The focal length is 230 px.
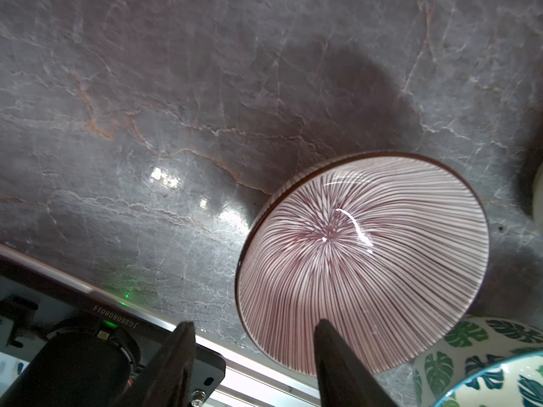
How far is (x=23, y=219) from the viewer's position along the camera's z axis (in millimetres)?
133

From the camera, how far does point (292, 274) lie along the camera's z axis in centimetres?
13.8

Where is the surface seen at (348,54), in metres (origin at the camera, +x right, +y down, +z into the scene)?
(0.040, -0.073, 0.123)

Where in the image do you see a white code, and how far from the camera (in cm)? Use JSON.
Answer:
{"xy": [115, 316], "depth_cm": 16.0}

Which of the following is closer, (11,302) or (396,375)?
(11,302)

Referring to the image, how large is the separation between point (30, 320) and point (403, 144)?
269mm

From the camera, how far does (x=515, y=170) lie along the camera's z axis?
0.521 feet

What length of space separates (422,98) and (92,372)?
25.0cm

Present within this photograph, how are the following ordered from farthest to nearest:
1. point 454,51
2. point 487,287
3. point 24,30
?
point 487,287
point 454,51
point 24,30

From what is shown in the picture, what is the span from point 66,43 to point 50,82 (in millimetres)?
21

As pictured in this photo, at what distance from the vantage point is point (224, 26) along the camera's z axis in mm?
112

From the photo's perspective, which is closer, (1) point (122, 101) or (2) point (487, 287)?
(1) point (122, 101)

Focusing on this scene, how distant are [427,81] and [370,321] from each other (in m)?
0.13

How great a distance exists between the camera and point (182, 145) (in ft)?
0.42

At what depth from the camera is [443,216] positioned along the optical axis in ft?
0.40

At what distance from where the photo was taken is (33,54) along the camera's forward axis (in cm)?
10.5

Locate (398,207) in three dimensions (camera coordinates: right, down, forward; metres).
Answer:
(0.069, 0.002, 0.131)

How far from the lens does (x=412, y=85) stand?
133 mm
